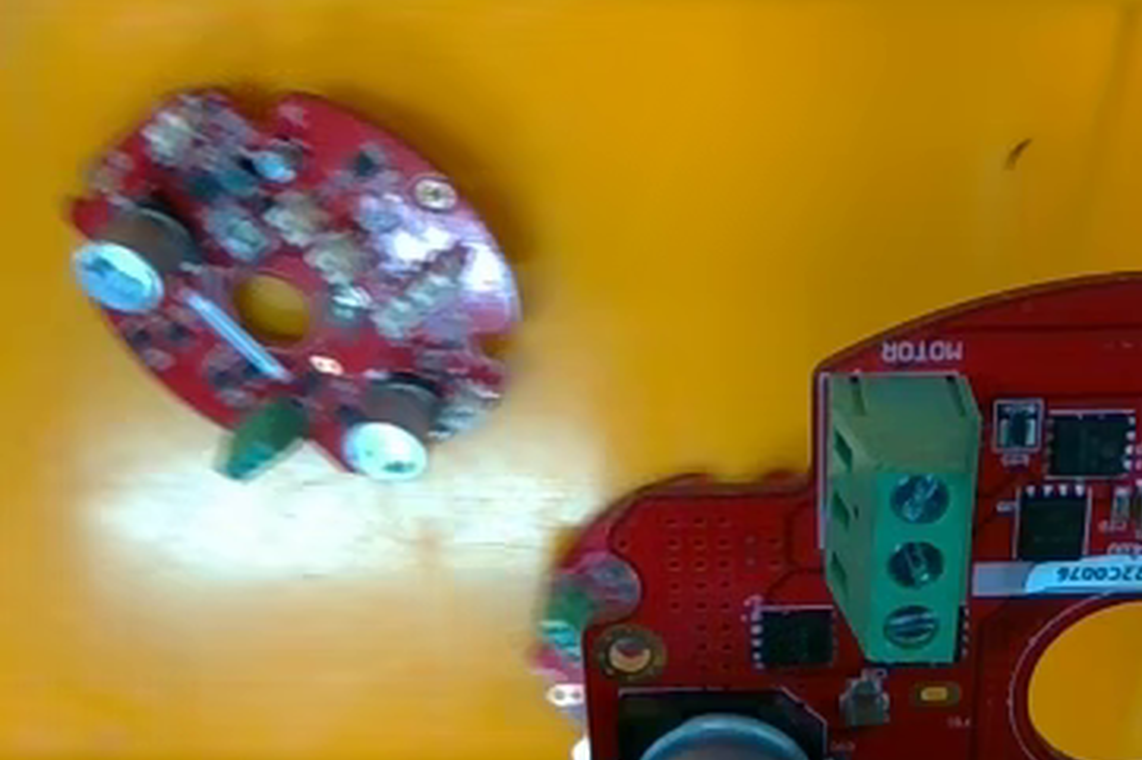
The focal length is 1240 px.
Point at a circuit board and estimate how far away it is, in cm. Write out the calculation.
Location: (376, 260)
Edge pixels: (145, 121), (455, 431)
Size in pixels = sqrt((455 - 145)^2 + (431 - 121)^2) = 438 px
True size: about 8.9 cm
Depth = focal length * true size / size in pixels = 1240 * 8.9 / 438 = 25.2 cm
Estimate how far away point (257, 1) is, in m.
0.240
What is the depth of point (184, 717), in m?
0.322
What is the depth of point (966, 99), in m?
0.253
